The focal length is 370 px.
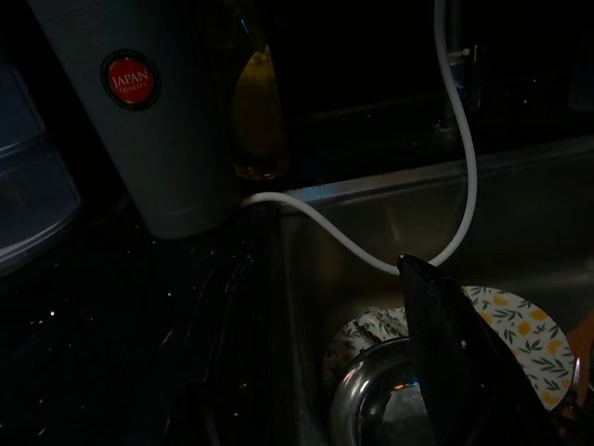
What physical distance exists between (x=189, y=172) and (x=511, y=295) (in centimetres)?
42.4

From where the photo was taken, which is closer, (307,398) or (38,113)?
(307,398)

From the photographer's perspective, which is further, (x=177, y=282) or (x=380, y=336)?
(x=380, y=336)

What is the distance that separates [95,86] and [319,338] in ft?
1.208

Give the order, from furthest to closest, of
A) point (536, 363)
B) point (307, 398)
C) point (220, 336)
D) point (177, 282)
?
point (536, 363) → point (177, 282) → point (307, 398) → point (220, 336)

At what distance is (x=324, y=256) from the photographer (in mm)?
474

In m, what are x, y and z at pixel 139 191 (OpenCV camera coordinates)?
(-0.161, -0.031, 0.377)

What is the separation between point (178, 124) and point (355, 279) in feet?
0.990

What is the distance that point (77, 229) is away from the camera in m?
0.460

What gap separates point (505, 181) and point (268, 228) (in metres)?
0.319

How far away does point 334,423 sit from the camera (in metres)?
0.330

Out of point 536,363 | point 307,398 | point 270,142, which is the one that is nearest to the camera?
point 307,398

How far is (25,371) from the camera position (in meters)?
0.269

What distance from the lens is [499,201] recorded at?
49.4cm

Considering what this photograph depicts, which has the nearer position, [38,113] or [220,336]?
[220,336]

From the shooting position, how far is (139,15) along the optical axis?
30.2cm

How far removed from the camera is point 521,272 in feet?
1.750

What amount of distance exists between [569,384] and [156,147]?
480 mm

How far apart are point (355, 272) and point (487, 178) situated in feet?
0.690

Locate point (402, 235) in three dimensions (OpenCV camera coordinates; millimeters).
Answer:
(141, 17, 504)

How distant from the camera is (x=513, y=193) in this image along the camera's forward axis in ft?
1.612

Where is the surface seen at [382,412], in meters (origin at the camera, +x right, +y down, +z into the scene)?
(0.079, 0.175, 0.343)

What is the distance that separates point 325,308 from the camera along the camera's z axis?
0.503 m
